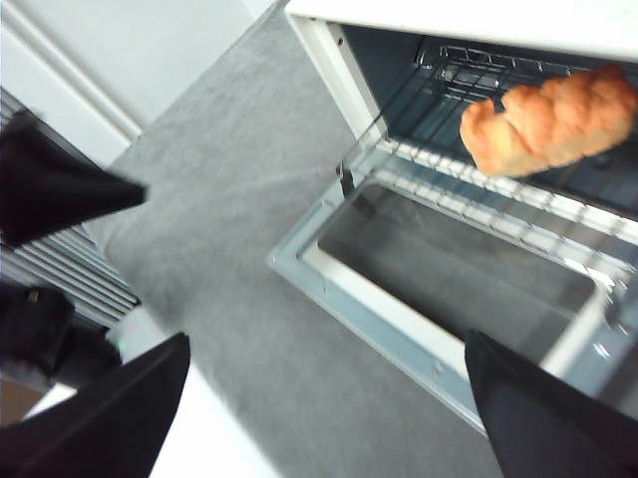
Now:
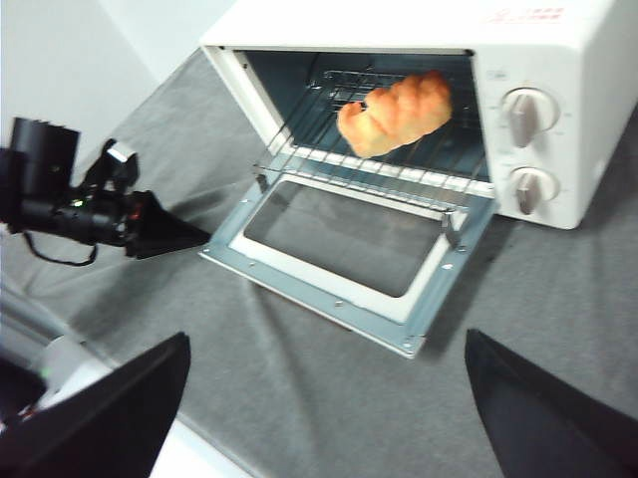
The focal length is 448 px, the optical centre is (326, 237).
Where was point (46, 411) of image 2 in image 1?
on the gripper
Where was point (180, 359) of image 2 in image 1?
on the gripper
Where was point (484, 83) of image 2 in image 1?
out of view
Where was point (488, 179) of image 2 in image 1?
out of view
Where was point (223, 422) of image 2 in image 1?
[286, 464]
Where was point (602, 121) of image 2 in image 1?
out of view
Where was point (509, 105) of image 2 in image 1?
out of view
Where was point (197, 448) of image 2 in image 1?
out of view
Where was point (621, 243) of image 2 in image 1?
out of view
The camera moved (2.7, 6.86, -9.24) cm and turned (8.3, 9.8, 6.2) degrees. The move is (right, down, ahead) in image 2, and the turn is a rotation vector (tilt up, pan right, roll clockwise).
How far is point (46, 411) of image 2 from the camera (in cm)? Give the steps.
In image 1: it moves with the camera, so can't triangulate
Estimated depth ~ 8.2 cm
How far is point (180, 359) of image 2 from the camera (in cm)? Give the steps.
In image 1: it moves with the camera, so can't triangulate
Estimated depth ~ 11.5 cm
